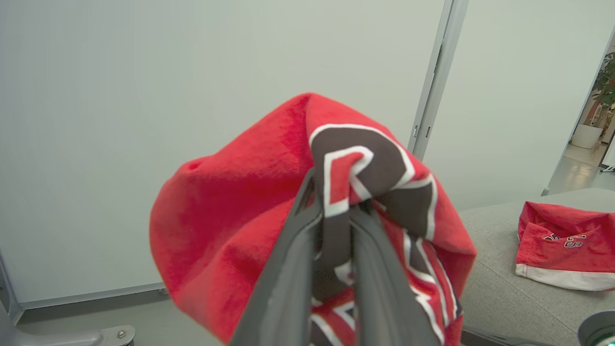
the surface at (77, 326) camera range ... 61 centimeters
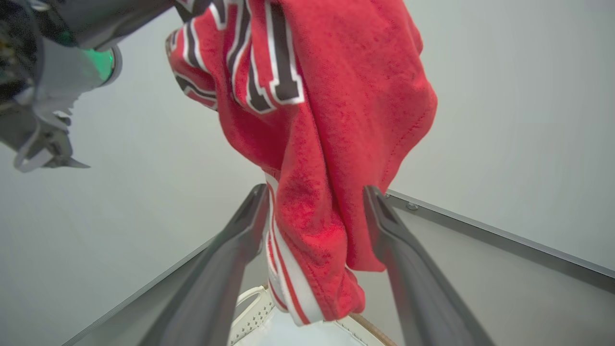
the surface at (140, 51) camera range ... 40 centimeters
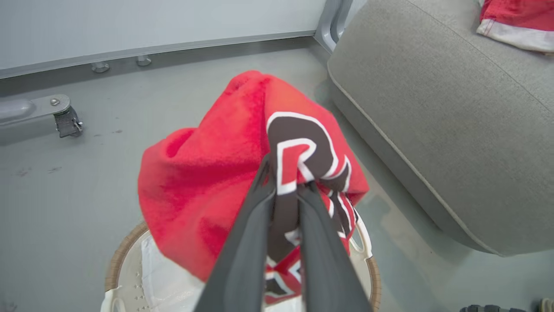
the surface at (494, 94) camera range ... 30 centimeters
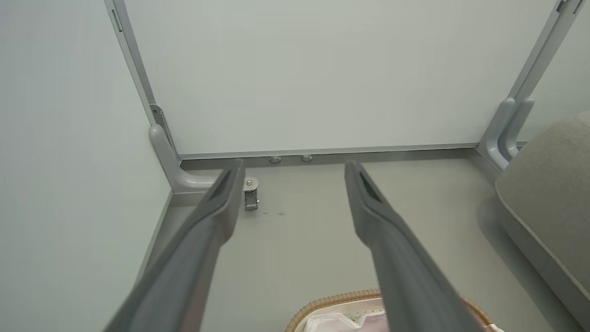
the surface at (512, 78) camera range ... 65 centimeters
